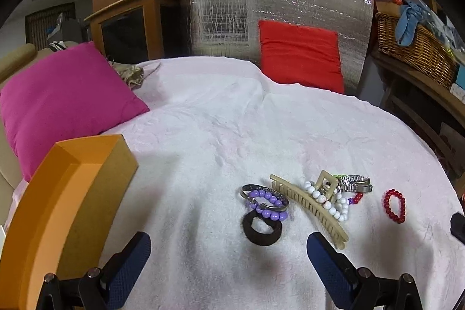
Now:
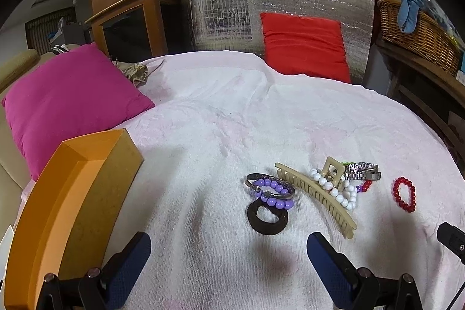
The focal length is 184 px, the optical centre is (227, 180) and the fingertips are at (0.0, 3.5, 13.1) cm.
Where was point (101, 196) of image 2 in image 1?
[98, 200]
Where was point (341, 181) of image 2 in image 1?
[334, 193]
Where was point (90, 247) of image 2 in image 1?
[86, 251]
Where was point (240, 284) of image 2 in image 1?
[236, 292]
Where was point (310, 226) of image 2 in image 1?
[303, 236]
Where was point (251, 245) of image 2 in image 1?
[247, 255]
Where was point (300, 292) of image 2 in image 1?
[294, 300]
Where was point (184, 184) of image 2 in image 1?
[179, 192]
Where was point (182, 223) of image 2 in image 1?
[178, 232]
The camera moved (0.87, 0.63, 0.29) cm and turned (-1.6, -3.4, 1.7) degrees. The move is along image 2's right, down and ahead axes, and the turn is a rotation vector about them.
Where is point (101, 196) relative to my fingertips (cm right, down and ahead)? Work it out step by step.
Match in image 1: (98, 200)
Lens distortion: too large to triangulate
Estimated depth ≈ 17.8 cm
Right of the camera ≈ -14.7 cm
Down from the camera ≈ 1.8 cm
Offset = (right, down, depth) - fingertips = (-14.7, 1.8, 17.8) - (0.0, 3.5, 13.1) = (-14.7, -1.7, 4.7) cm
Between the fingers? no
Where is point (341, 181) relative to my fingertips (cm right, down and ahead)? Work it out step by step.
Match in image 1: (334, 193)
Lens distortion: too large to triangulate
Estimated depth ≈ 20.8 cm
Right of the camera ≈ 14.9 cm
Down from the camera ≈ 0.1 cm
Offset = (right, down, depth) - fingertips = (14.9, 0.1, 20.8) - (0.0, 3.5, 13.1) = (14.9, -3.4, 7.7) cm
Between the fingers? no
